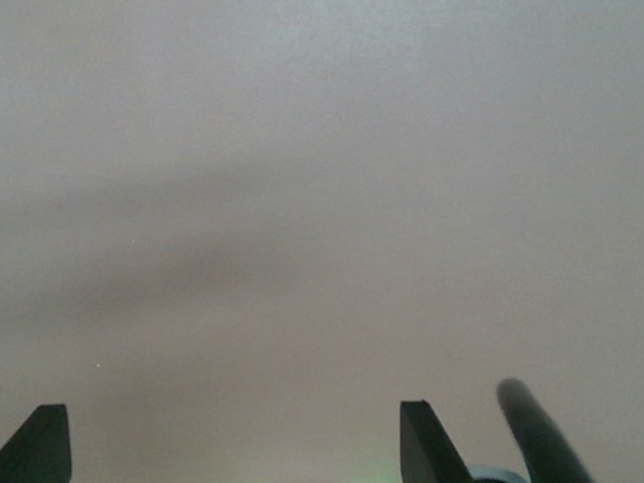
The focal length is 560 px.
<question>Quick one: the surface at column 36, row 150 or the surface at column 386, row 444, which is farther out from the camera? Use a full sentence.</question>
<answer>From the camera's viewpoint, the farther of the surface at column 386, row 444 and the surface at column 36, row 150 is the surface at column 386, row 444.</answer>
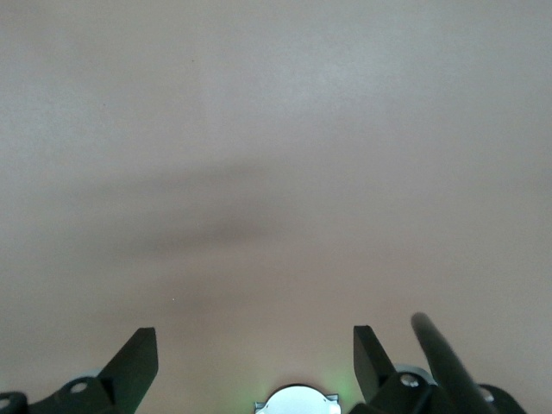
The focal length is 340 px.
<question>Quick one: the surface at column 532, row 379 or the surface at column 368, row 90, which is farther out from the camera? Use a full sentence.</question>
<answer>From the camera's viewpoint, the farther of the surface at column 368, row 90 and the surface at column 532, row 379 is the surface at column 532, row 379.</answer>
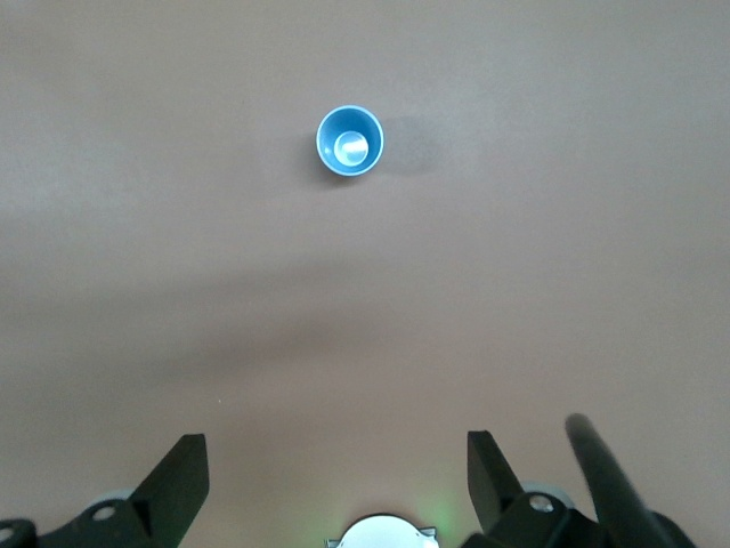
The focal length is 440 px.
<question>Quick one: the surface at column 83, row 472 or the surface at column 593, row 461, which is farther out from the camera? Use a full sentence.</question>
<answer>From the camera's viewpoint, the farther of the surface at column 593, row 461 and the surface at column 83, row 472 is the surface at column 83, row 472.</answer>
